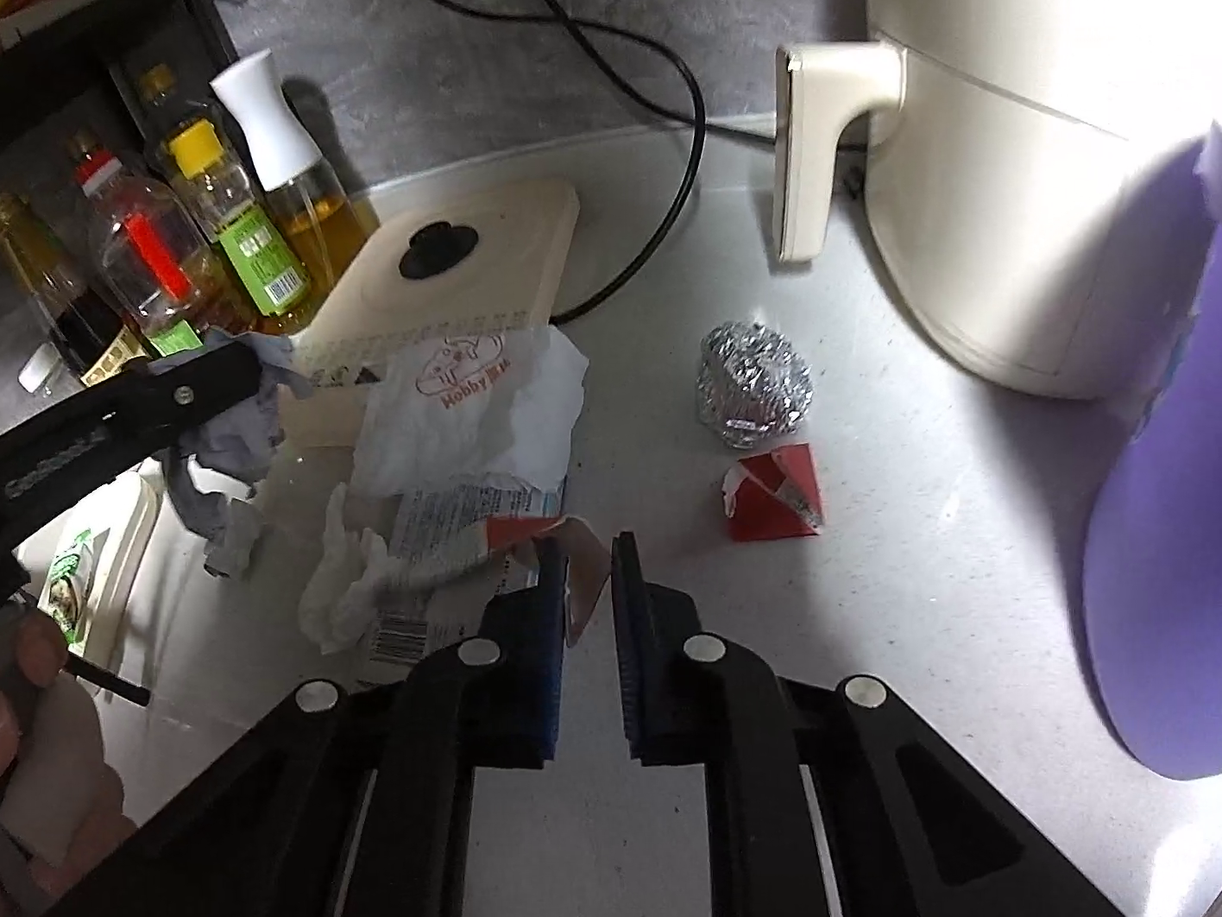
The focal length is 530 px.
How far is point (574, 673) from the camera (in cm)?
17.2
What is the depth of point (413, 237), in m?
0.326
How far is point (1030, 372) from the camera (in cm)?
16.9
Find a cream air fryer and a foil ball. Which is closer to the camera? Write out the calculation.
Cream air fryer: at (998, 219), depth ~ 14.4 cm
Foil ball: at (753, 376), depth ~ 19.6 cm
Compare the depths: 14.4 < 19.6
Closer: cream air fryer
